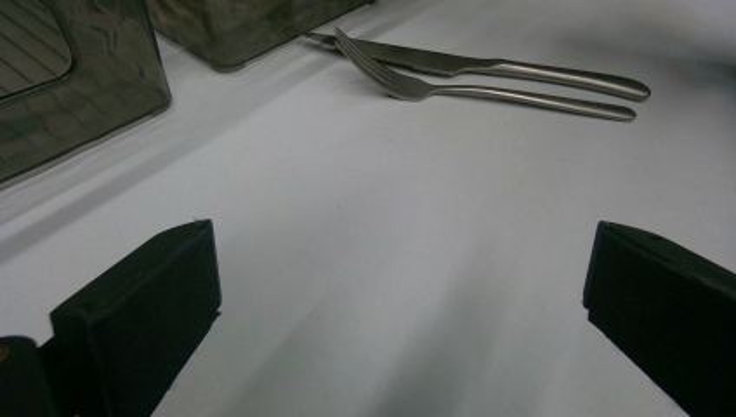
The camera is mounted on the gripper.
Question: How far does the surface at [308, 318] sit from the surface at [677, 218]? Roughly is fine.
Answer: Roughly 19cm in a straight line.

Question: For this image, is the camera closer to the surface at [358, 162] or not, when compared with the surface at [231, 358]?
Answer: No

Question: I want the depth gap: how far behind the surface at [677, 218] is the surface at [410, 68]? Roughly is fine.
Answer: The surface at [410, 68] is farther by 5cm.

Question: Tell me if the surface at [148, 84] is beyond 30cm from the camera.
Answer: No

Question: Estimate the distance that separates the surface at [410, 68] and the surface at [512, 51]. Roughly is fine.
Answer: Close to 9cm.

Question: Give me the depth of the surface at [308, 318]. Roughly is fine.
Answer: Approximately 13cm.

